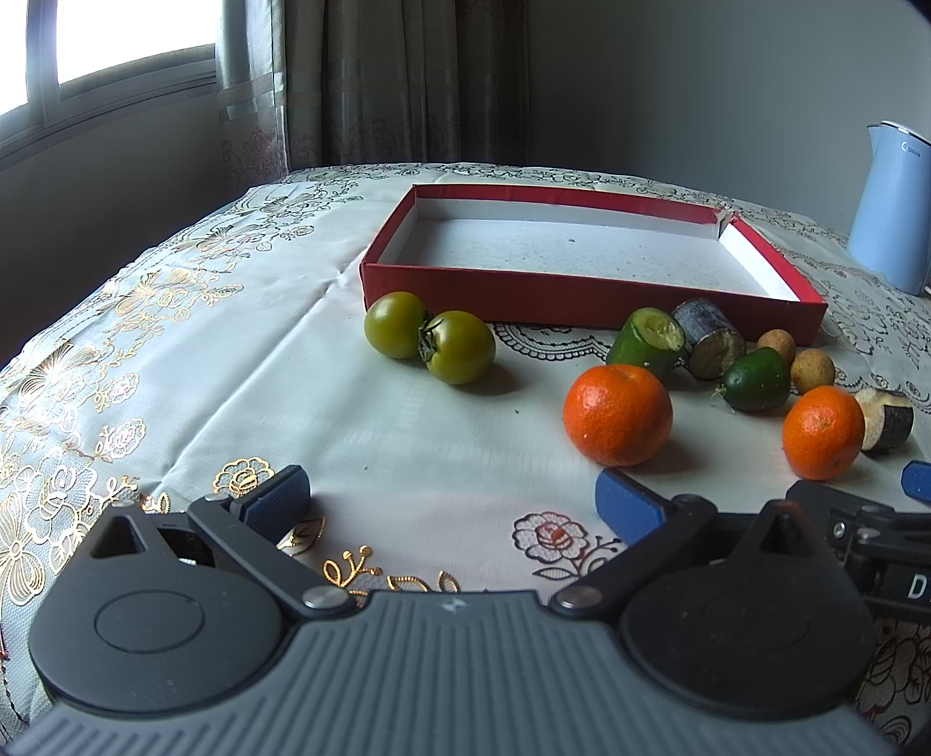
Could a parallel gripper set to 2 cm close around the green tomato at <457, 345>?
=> No
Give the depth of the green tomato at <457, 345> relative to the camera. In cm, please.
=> ~19.0 cm
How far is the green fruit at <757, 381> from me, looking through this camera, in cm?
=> ~17.2 cm
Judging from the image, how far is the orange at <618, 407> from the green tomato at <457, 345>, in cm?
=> ~7.6 cm
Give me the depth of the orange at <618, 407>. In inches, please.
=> ~5.8 in
